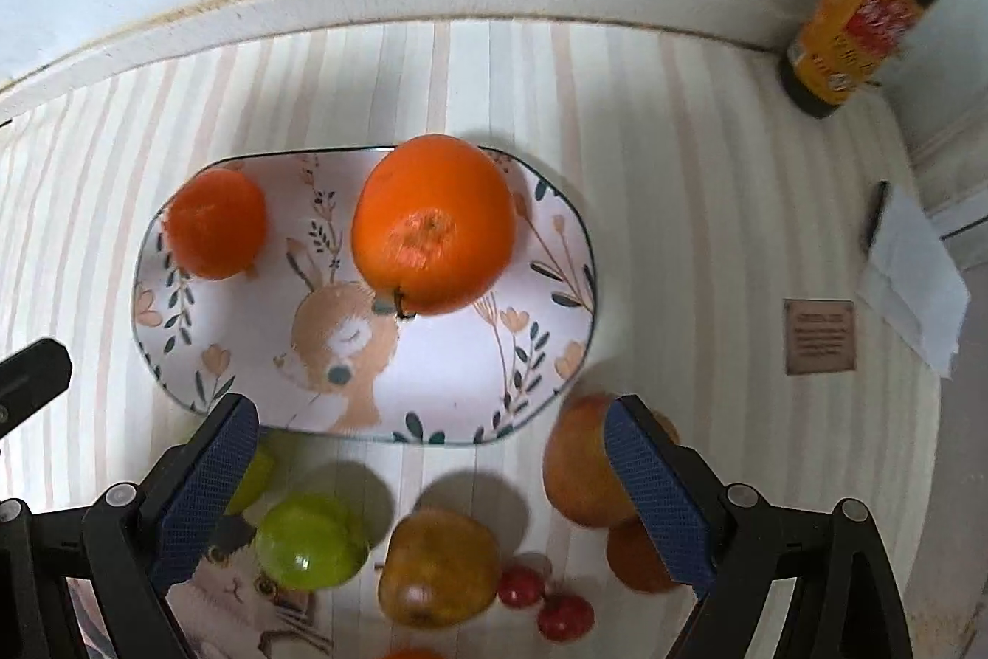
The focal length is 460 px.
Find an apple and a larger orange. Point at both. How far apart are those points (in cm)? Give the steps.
Apple: pixel (580, 471), depth: about 17.7 cm
Larger orange: pixel (432, 233), depth: about 18.2 cm
Difference in the image plane: about 12.1 cm
Depth difference = 18.2 - 17.7 = 0.5 cm
Total distance = sqrt(difference in the image plane^2 + depth difference^2) = sqrt(12.1^2 + 0.5^2) = 12.1 cm
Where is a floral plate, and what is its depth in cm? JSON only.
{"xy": [454, 399], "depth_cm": 23.1}
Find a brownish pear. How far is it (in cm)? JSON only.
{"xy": [438, 567], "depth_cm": 17.2}
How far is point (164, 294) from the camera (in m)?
0.262
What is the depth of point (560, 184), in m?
0.262
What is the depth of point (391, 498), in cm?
23.4
